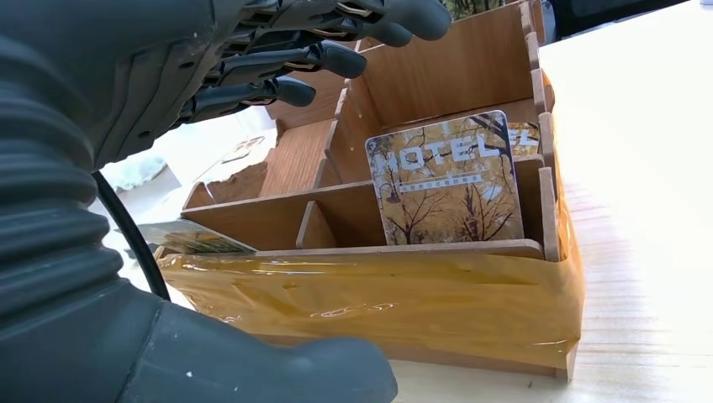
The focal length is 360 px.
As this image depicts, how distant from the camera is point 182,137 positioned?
1.916ft

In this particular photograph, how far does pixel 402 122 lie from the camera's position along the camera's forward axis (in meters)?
0.222

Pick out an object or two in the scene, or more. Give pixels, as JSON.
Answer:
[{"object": "hotel key card", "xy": [446, 180]}]
